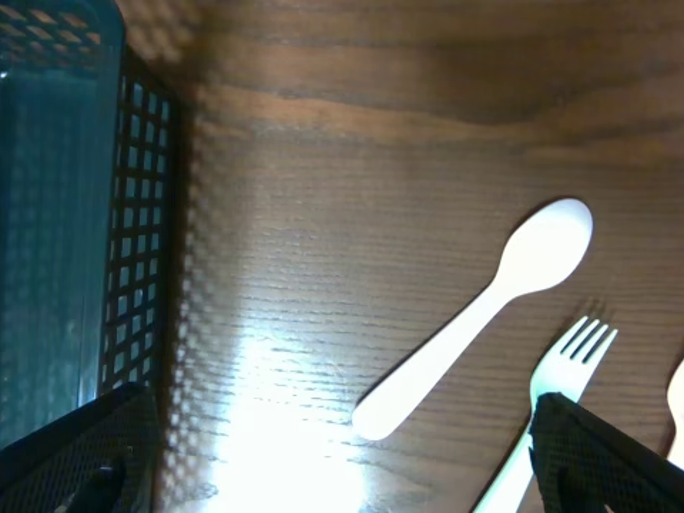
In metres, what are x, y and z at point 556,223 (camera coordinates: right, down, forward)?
(0.105, -0.016, 0.225)

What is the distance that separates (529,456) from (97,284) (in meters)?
0.219

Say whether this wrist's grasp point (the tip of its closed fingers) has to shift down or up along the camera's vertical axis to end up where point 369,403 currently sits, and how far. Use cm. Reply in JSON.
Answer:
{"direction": "down", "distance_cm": 4.3}

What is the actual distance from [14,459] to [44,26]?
18.8 cm

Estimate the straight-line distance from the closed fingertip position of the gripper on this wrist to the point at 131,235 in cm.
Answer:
13.9

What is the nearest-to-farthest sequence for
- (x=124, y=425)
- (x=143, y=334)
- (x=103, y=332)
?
(x=124, y=425)
(x=103, y=332)
(x=143, y=334)

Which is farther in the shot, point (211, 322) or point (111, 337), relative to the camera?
point (211, 322)

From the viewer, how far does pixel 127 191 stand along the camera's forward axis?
0.184m

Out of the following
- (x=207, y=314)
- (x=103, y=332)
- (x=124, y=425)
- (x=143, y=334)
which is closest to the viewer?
(x=124, y=425)

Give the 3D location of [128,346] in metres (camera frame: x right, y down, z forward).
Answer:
(-0.094, 0.040, 0.204)

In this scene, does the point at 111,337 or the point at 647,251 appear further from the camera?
the point at 647,251

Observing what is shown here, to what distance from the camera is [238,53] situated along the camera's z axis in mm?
230

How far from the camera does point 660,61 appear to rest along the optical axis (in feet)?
0.712

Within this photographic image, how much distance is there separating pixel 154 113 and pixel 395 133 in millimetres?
112

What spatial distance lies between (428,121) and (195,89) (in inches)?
4.66

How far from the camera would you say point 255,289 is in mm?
242

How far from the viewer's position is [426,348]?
0.238 meters

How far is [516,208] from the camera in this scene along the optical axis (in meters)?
0.229

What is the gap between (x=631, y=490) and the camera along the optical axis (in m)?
0.064

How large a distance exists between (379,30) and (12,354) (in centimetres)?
25.9

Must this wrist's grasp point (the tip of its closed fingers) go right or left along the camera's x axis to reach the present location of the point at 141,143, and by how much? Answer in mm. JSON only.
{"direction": "left", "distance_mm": 83}

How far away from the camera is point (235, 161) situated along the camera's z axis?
0.774 ft

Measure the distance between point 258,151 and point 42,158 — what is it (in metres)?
0.114

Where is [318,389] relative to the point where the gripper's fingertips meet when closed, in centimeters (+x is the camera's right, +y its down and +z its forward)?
(-1.2, 3.6, 15.0)

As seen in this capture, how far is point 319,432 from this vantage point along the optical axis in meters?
0.247

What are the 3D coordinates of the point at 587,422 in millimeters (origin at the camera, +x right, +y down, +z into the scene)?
(42, 28, 78)

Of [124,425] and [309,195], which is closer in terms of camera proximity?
[124,425]
